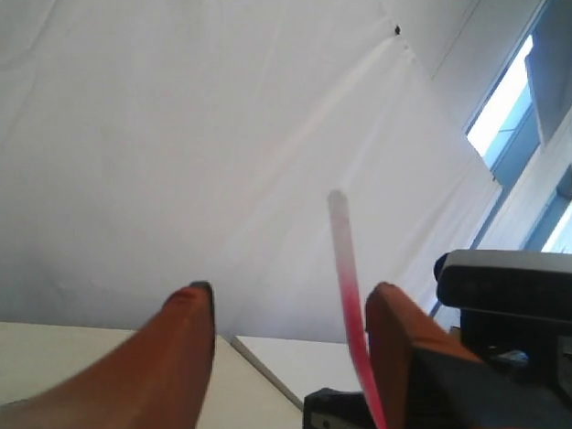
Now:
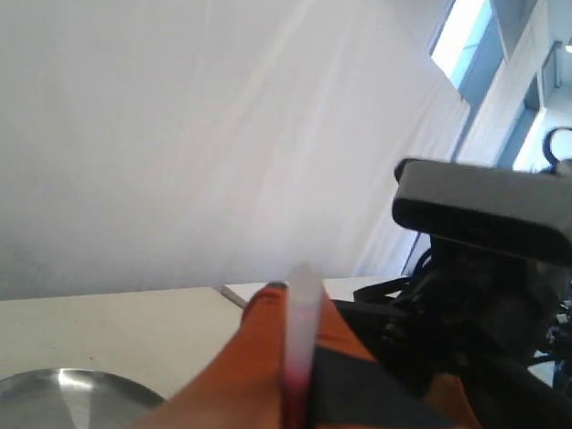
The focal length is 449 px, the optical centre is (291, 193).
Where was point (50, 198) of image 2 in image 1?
[87, 226]
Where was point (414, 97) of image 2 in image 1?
[446, 172]
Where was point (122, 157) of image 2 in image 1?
[160, 196]
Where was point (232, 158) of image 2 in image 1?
[262, 209]
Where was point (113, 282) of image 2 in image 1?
[129, 316]
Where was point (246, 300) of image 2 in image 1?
[256, 354]
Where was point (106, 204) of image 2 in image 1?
[137, 238]
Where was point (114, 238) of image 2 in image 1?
[138, 272]
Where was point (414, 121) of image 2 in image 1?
[444, 195]
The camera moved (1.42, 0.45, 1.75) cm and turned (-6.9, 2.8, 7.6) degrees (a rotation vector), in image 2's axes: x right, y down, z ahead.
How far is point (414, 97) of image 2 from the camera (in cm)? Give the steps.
In image 1: (446, 172)
Lens distortion: small
Corrected for the turn = (446, 172) rotated by (6.9, -2.8, -7.6) degrees = (416, 99)
Parallax in x = 416 - 414 = 2 px, too small to triangulate
Estimated depth ≈ 173.2 cm
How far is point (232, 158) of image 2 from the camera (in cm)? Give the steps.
In image 1: (262, 209)
Lens distortion: small
Corrected for the turn = (262, 209) rotated by (6.9, -2.8, -7.6) degrees = (239, 160)
Parallax in x = 239 - 232 = 7 px, too small to triangulate
Estimated depth ≈ 111.7 cm
